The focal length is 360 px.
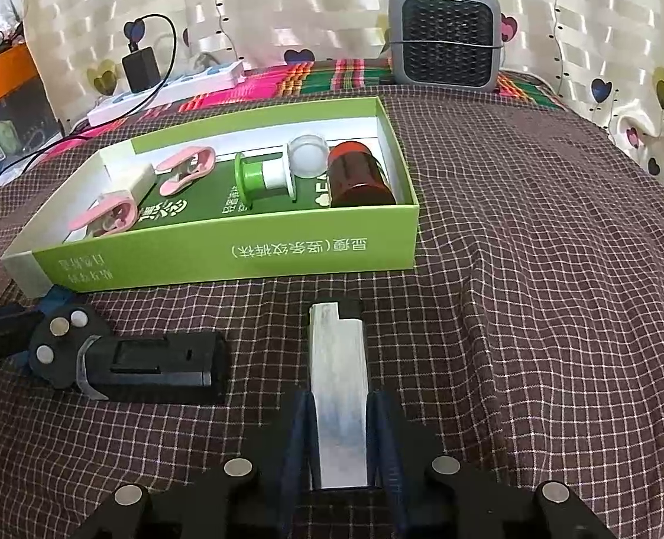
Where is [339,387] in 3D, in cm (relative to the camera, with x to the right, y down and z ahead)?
(0.2, 3.8, 11.3)

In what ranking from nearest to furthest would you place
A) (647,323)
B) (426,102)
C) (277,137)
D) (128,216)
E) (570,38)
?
1. (647,323)
2. (128,216)
3. (277,137)
4. (426,102)
5. (570,38)

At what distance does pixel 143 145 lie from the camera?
26.1cm

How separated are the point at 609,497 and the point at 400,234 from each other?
135 mm

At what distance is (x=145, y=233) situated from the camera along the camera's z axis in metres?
0.146

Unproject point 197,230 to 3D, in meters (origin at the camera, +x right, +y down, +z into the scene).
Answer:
(-0.057, -0.017, 0.146)

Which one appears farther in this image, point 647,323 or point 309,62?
point 309,62

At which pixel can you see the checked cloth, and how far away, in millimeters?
(575, 322), 135 millimeters

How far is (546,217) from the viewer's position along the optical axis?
191 mm

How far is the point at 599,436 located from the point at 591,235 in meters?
0.123

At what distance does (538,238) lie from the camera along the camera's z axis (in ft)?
0.583

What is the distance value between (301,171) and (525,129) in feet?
0.724

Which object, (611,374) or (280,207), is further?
(280,207)

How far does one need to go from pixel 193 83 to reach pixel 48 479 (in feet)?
1.601

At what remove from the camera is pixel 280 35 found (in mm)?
471

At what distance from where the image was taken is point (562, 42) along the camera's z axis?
38.9 cm

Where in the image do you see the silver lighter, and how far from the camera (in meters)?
(337, 376), 0.115 meters

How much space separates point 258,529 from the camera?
58 mm

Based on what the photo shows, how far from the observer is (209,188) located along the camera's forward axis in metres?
0.233
